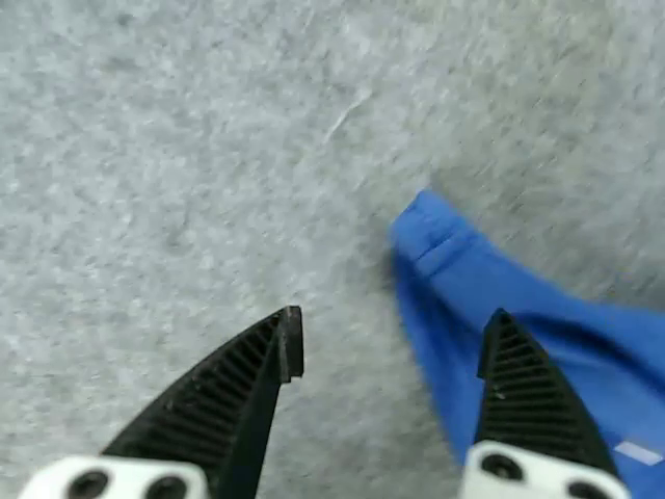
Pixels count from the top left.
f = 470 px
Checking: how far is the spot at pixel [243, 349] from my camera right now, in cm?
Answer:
11.2 cm
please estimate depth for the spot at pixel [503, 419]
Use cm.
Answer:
8.7 cm
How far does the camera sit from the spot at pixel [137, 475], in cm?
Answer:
7.3 cm
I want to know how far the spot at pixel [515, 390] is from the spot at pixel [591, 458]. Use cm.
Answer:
1.8 cm
